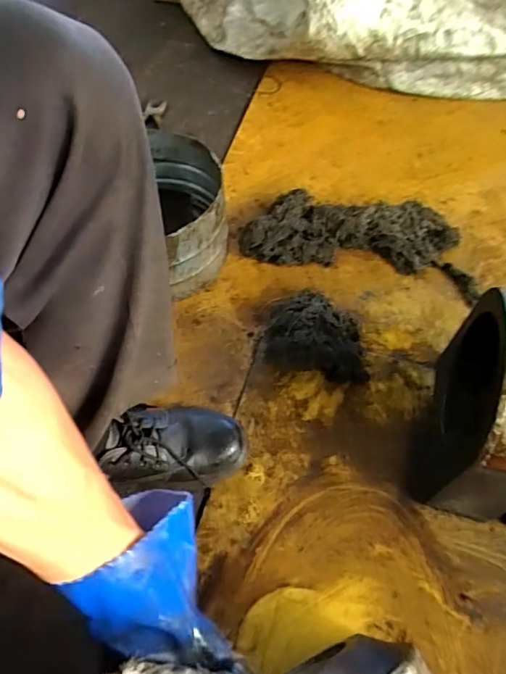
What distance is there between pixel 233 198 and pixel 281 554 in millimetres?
656

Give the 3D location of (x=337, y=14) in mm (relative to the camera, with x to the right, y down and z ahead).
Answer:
(164, -626, 937)

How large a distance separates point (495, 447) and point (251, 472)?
0.307 meters

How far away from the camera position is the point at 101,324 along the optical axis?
1.433ft

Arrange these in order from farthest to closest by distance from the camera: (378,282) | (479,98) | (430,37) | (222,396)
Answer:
(479,98) > (430,37) > (378,282) > (222,396)

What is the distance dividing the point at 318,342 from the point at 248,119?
62.1 centimetres

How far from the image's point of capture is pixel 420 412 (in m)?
0.699

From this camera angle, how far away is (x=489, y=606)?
567 mm

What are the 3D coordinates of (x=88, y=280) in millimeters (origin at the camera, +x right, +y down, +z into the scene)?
(-131, -45, 385)

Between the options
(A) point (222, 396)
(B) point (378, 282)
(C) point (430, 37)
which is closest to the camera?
(A) point (222, 396)

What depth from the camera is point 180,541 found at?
1.311 ft

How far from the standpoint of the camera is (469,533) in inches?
24.04

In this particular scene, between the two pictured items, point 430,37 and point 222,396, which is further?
point 430,37

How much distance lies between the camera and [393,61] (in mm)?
1059

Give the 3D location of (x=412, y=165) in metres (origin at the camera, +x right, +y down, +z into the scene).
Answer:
(0.329, -0.354, 0.995)

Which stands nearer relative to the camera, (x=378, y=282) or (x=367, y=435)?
(x=367, y=435)

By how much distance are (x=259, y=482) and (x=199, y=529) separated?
0.096 m

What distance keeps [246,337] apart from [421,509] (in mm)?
353

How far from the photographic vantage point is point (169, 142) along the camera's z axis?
32.42 inches

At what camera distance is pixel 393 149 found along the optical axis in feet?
3.319

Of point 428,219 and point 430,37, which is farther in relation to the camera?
point 430,37

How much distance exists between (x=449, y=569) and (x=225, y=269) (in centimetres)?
56.0

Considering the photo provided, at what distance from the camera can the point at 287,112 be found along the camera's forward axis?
3.600 feet
